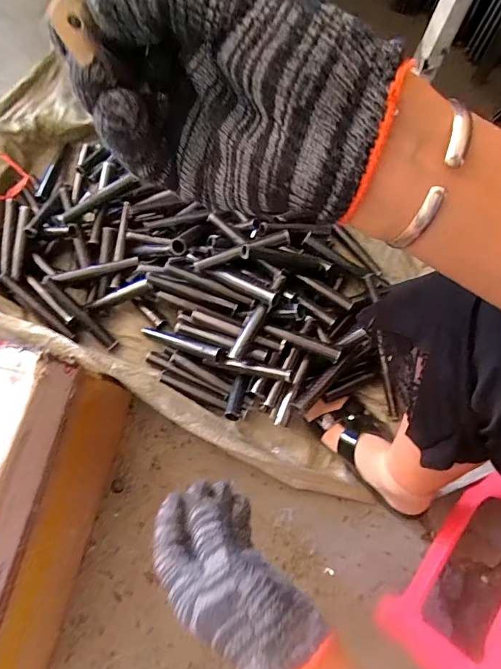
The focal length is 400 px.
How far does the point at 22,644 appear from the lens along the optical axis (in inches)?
18.38

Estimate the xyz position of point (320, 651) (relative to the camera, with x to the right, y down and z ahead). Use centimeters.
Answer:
(4.3, 19.5, 25.1)

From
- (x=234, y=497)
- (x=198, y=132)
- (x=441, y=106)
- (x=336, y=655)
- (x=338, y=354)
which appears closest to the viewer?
(x=441, y=106)

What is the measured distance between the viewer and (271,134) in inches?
6.21

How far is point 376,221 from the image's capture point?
175 mm

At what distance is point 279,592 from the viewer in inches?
10.48

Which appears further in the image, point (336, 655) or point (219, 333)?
point (219, 333)

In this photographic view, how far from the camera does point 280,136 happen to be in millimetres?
154

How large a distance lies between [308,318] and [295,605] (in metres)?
0.43

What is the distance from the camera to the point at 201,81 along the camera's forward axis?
17.2cm

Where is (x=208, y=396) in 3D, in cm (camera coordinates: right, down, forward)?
(-6.7, 10.0, 64.8)

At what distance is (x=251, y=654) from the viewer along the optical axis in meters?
0.24

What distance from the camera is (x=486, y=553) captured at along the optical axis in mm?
613

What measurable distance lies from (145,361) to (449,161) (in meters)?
0.59

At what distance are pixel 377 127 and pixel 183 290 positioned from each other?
519 mm

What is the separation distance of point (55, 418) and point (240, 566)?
269mm

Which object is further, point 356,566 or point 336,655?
point 356,566

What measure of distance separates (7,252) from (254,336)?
434 millimetres

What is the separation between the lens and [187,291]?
645mm

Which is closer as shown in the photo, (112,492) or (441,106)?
(441,106)

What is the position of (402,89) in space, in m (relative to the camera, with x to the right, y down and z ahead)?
(0.054, -0.087, 0.145)

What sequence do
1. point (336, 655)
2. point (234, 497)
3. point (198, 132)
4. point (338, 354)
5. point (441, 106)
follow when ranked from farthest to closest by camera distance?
point (338, 354) → point (234, 497) → point (336, 655) → point (198, 132) → point (441, 106)

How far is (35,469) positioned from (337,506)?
0.44 meters
